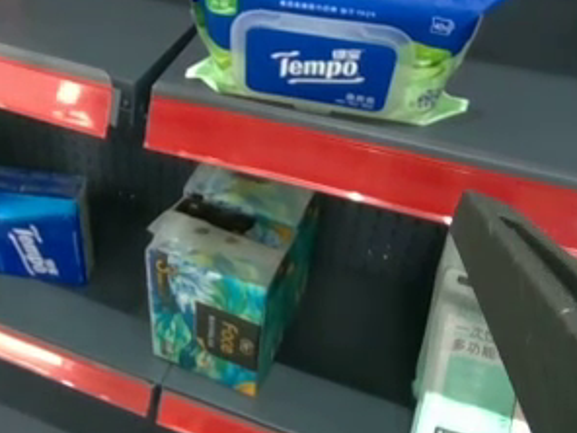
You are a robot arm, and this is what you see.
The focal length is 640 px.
Prompt: Estimate the distance between the camera and the spot at pixel x=238, y=47. Answer in cm. Round it. Answer in JSON.
Response: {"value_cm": 40}

Prompt: Is the spot at pixel x=215, y=307 or the spot at pixel x=250, y=82 the nearer one? Answer in JSON.
Response: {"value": "spot at pixel x=250, y=82"}

Prompt: Which has the larger depth value, the spot at pixel x=207, y=201 or the spot at pixel x=271, y=135? Answer in JSON.
Response: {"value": "spot at pixel x=207, y=201"}

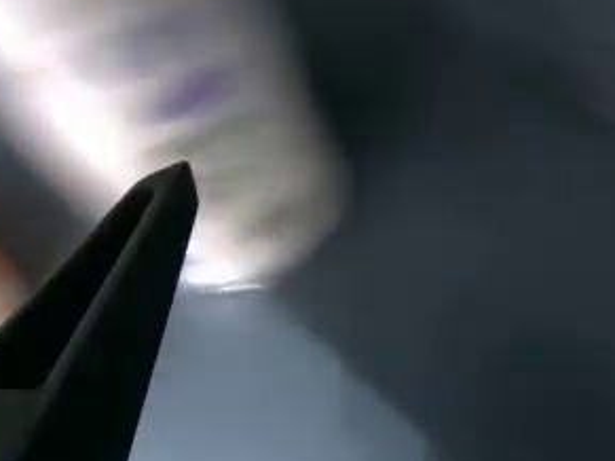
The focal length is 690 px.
Prompt: Estimate the distance between the camera and the spot at pixel x=527, y=349. Answer in cm. Round it. Answer in JSON.
Response: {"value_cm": 25}

Prompt: Is the spot at pixel x=299, y=328 or the spot at pixel x=43, y=72 the nearer one? Answer in JSON.
Response: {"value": "spot at pixel x=43, y=72"}

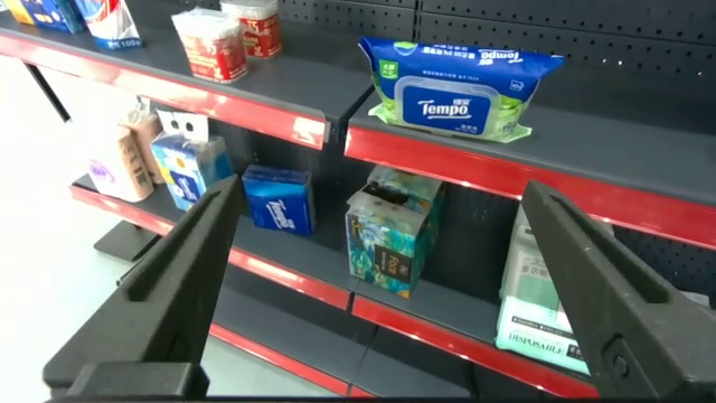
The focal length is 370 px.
Prompt: Estimate the distance between the camera and the spot at pixel x=382, y=219. Answer in cm. Round it. Answer in JSON.
Response: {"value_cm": 58}

Prompt: Is the spot at pixel x=589, y=54 or the spot at pixel x=168, y=175 the nearer one? Answer in JSON.
Response: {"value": "spot at pixel x=589, y=54"}

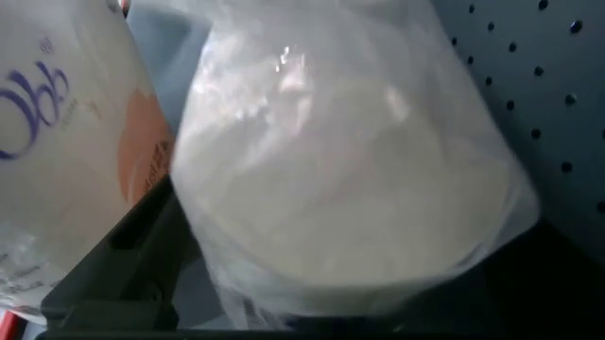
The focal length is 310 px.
Prompt: Estimate the distance between the camera and the spot at pixel x=96, y=184. Answer in cm. Round it. Answer in JSON.
Response: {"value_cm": 14}

Prompt: Is the spot at pixel x=67, y=42 or the spot at pixel x=205, y=316 the nearer one? Answer in JSON.
Response: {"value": "spot at pixel x=67, y=42"}

